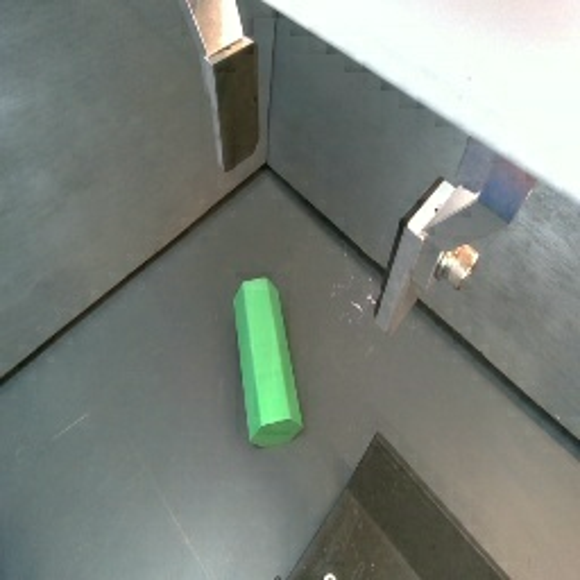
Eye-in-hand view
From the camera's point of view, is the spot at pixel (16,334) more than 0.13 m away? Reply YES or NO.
YES
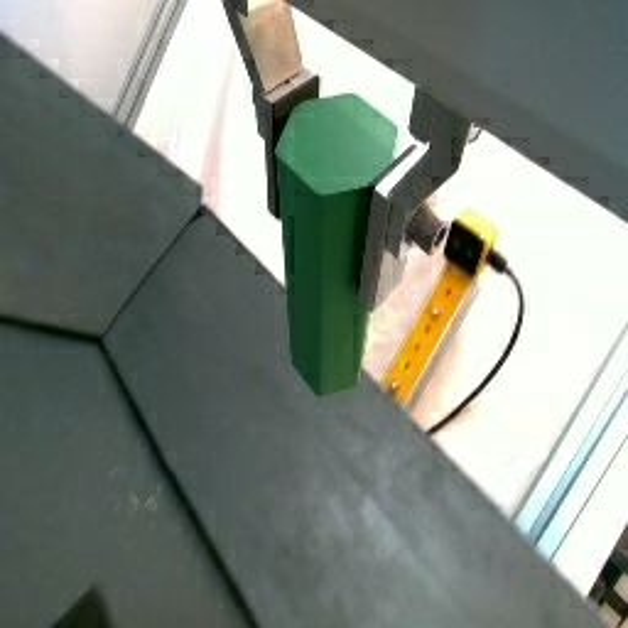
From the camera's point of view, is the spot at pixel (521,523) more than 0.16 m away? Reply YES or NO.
YES
